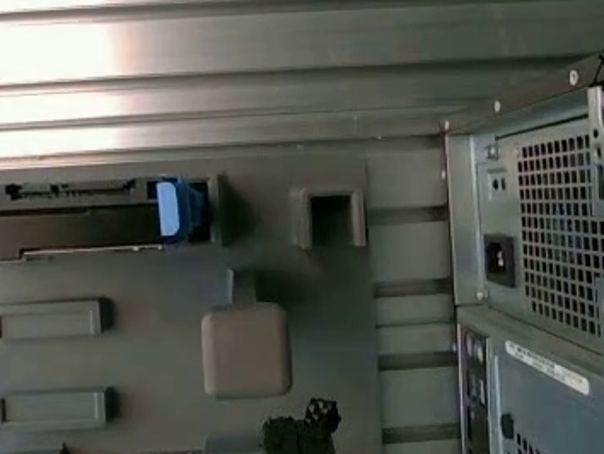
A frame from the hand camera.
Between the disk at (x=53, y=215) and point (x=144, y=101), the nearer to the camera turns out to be the disk at (x=53, y=215).
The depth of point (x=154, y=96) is 14 inches.
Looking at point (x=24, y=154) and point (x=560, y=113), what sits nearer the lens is point (x=560, y=113).
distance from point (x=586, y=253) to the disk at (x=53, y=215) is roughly 7 inches
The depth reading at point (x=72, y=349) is 14 inches.
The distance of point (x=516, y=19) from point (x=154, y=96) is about 8 inches.
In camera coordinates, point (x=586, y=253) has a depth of 10 inches.
